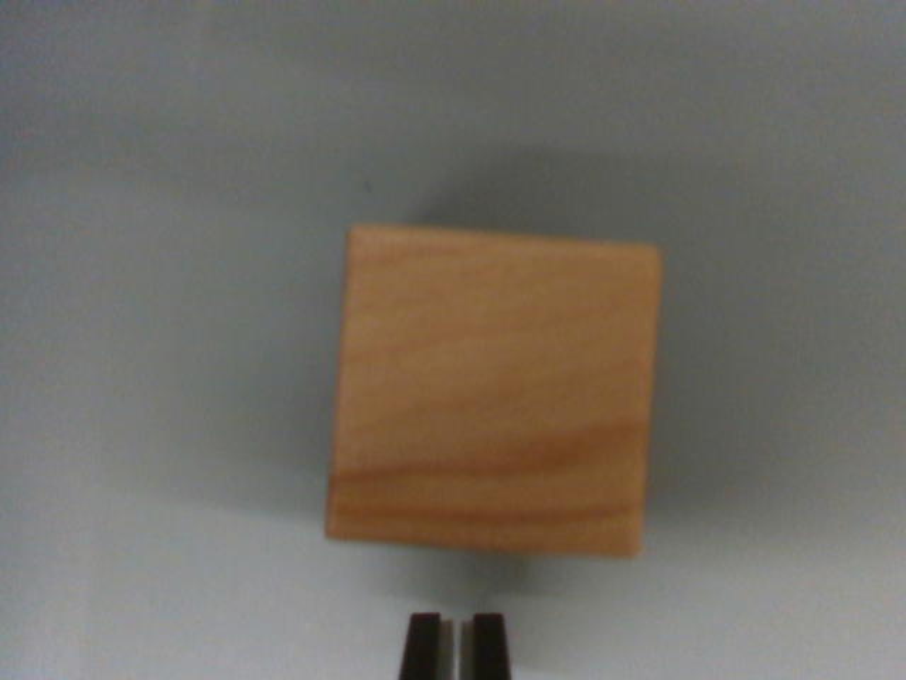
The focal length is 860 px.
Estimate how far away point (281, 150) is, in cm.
15.9
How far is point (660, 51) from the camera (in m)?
0.16
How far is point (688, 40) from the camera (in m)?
0.16
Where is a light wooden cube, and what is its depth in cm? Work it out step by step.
Pixel: (496, 381)
Edge pixels: (482, 549), (506, 235)
Size in the image = sqrt((506 - 482)^2 + (549 - 235)^2) = 315 px
Actual size: about 4.3 cm
Distance = focal length * actual size / size in the image = 860 * 4.3 / 315 = 11.7 cm
